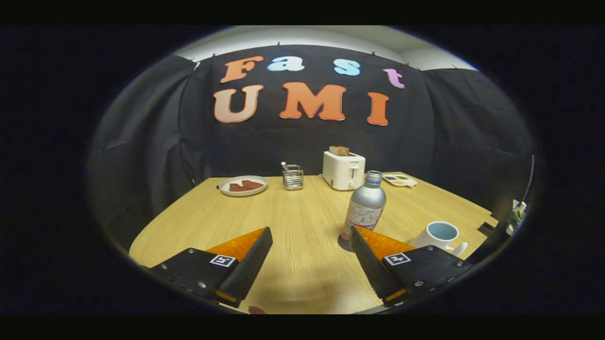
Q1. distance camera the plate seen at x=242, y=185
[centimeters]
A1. About 63.4 centimeters.

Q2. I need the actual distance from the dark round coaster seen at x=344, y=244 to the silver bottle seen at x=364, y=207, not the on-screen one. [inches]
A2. They're about 4.1 inches apart.

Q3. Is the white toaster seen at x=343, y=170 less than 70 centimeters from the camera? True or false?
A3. True

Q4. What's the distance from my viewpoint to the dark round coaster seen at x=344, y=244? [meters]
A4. Estimated at 0.266 meters.

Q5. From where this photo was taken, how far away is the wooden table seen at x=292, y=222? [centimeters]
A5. Depth: 37.2 centimeters.

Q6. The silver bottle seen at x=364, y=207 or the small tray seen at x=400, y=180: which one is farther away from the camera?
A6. Probably the small tray.

